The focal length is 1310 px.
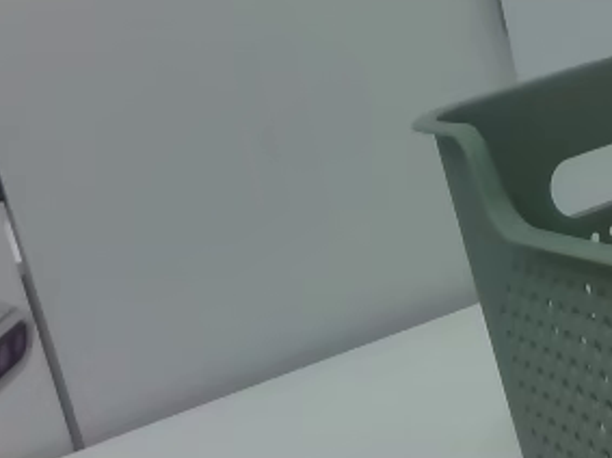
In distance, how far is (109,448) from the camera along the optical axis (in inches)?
34.17

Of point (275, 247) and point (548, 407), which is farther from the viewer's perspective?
point (275, 247)

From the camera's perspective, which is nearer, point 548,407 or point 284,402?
point 548,407

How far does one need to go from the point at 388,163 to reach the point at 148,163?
17.0 cm

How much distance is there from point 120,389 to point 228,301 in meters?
0.09

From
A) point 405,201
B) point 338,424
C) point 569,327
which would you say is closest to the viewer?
point 569,327

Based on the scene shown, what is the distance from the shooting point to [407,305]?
37.44 inches

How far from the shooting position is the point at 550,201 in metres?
0.56

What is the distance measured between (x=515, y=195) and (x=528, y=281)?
0.10 m

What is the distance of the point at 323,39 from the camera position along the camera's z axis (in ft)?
2.97

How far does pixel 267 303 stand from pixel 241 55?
175 mm

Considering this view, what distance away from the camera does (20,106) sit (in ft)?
2.83

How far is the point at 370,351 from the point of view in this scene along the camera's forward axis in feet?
3.02

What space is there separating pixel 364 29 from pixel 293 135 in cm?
9.0

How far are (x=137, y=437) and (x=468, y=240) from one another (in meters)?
0.43

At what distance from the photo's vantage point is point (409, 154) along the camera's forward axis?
934mm

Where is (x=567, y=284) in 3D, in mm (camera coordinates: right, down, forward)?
(87, 18, 432)

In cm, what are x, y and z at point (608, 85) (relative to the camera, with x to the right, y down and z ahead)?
(13.3, -6.3, 56.8)

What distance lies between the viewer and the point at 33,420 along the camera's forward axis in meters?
0.89

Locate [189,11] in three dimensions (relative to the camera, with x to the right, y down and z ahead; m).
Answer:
(-0.078, -0.146, 0.880)

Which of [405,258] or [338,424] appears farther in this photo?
[405,258]

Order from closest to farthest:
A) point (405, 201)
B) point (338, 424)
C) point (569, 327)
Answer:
point (569, 327), point (338, 424), point (405, 201)

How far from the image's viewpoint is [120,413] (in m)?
0.91
